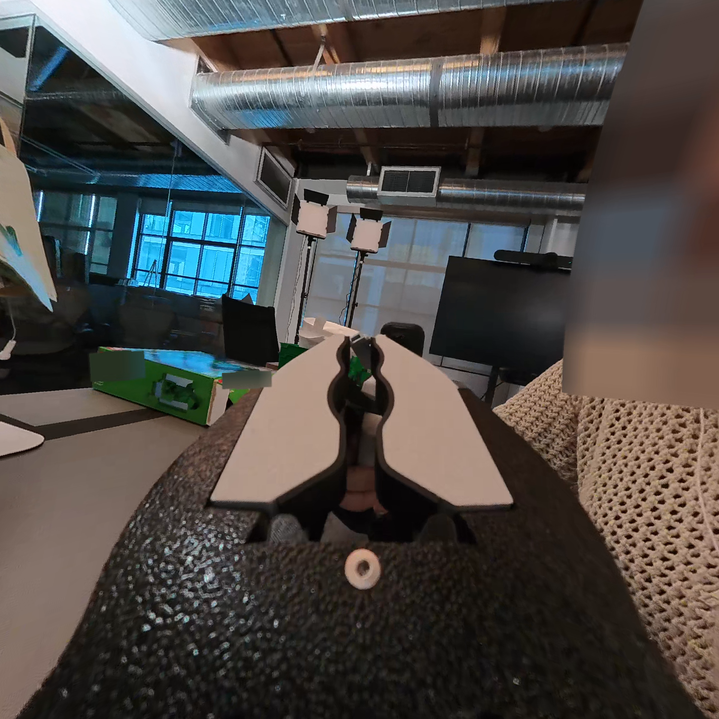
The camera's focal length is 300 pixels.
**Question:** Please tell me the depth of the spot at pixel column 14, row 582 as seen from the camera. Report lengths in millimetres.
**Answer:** 172 millimetres

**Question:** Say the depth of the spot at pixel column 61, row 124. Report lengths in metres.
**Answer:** 3.778 metres

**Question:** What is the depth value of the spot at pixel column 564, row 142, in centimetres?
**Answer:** 318.5 centimetres

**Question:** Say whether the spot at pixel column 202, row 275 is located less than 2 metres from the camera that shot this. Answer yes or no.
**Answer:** no

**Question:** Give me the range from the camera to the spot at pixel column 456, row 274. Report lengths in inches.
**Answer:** 115.2 inches

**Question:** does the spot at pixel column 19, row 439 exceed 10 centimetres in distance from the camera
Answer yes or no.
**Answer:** yes

